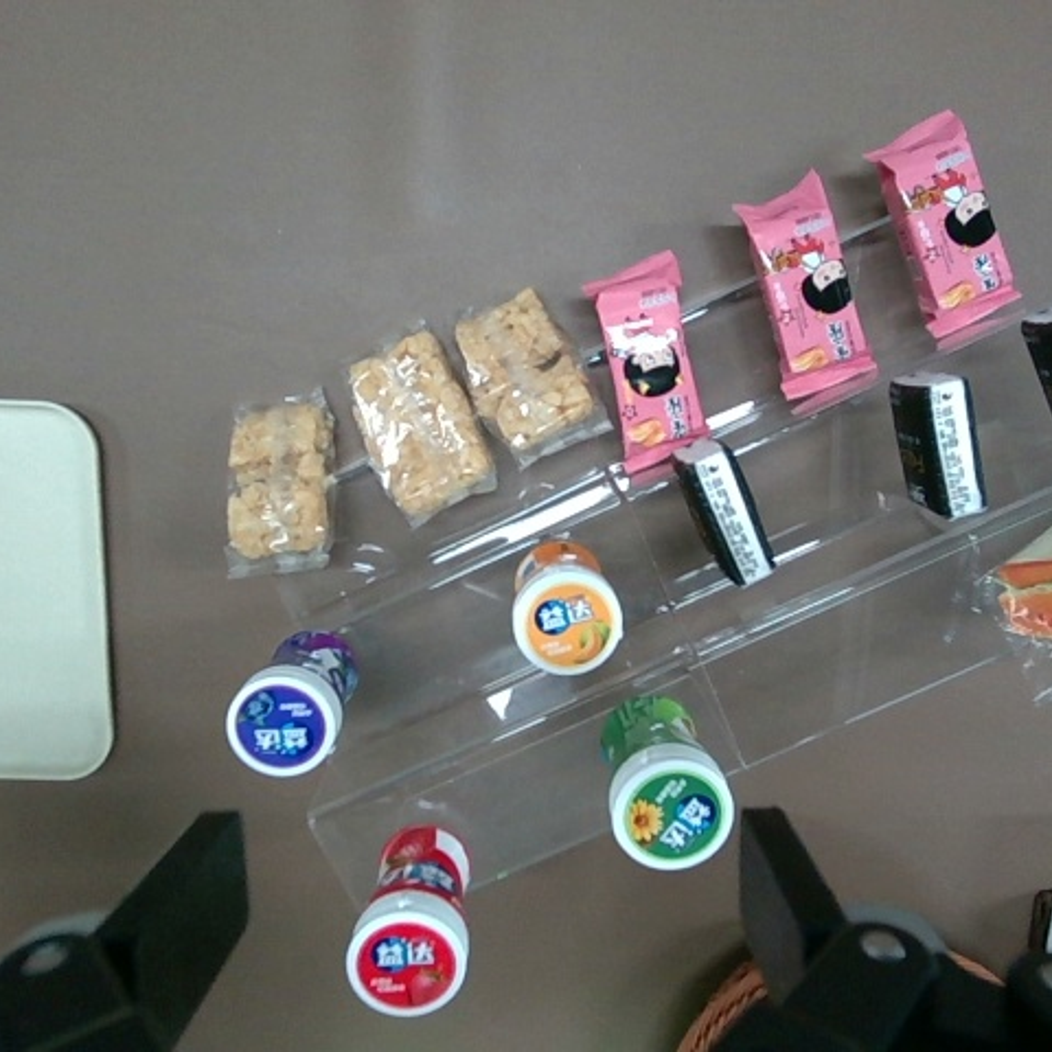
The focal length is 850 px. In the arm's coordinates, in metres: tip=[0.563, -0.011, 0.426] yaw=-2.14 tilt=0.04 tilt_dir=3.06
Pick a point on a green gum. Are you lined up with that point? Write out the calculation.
Green gum: pixel (667, 796)
Where the gripper would land: (530, 504)
Offset right in the image ≈ 0.060 m
Offset up in the image ≈ -0.102 m
Image right, in the arm's axes = (cos(yaw), sin(yaw)) = (cos(-2.14), sin(-2.14)) = (-0.539, -0.842)
Image up, in the arm's axes = (-sin(yaw), cos(yaw)) = (0.842, -0.539)
Move = offset right × image right + offset up × image up = 0.060 × (-0.539, -0.842) + (-0.102) × (0.842, -0.539) = (-0.118, 0.004) m
New position = tip + move = (0.563, -0.011) + (-0.118, 0.004) = (0.445, -0.007) m
Length of the move = √((-0.118)² + 0.004²) = 0.118 m
Lined up (within 0.02 m)? 0.118 ≥ 0.02, so no
